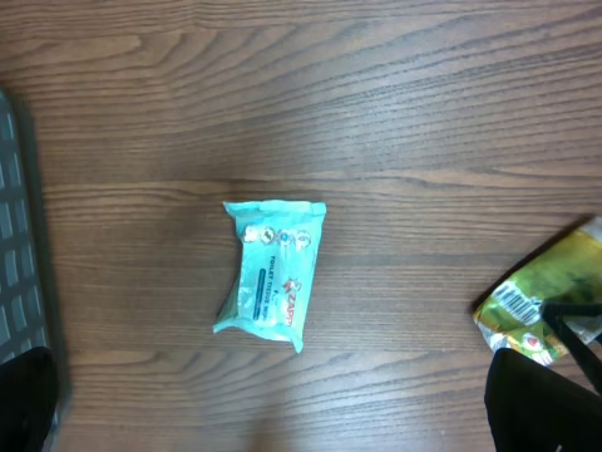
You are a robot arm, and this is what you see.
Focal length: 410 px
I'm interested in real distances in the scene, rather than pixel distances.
How far do you reckon the spot at pixel (573, 72) is from the spot at pixel (305, 279)? 26.7 centimetres
What is the distance between the camera and the spot at pixel (351, 224)? 35.6 centimetres
the spot at pixel (279, 73) further than 20 centimetres from cam yes
